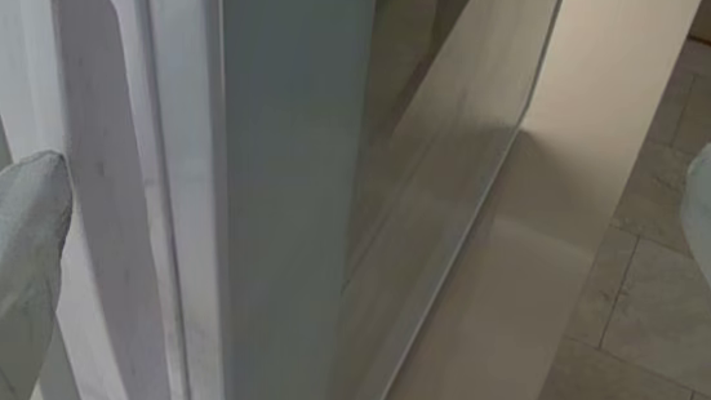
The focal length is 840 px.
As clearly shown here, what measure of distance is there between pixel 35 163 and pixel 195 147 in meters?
0.025

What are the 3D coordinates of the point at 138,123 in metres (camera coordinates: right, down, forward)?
(-0.030, -0.011, 0.115)

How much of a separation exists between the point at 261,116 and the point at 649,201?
183.1cm

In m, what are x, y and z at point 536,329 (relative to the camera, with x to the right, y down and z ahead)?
(0.097, 0.070, 0.456)

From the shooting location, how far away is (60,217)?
11.9 cm

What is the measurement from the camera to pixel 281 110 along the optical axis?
134 millimetres

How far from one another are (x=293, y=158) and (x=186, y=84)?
4.1cm

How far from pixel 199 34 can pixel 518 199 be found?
43.8 cm

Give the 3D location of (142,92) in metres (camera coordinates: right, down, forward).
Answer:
(-0.028, -0.014, 0.111)

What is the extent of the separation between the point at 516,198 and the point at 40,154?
426 mm

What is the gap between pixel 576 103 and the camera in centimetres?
59.8

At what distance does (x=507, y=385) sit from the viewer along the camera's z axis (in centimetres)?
42.8

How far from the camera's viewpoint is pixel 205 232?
0.129 meters

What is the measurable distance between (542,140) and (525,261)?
0.112 metres

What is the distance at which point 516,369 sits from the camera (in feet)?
1.432

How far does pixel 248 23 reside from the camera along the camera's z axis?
11.0 centimetres

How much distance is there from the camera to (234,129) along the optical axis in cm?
11.8

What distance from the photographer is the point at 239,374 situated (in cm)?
16.0
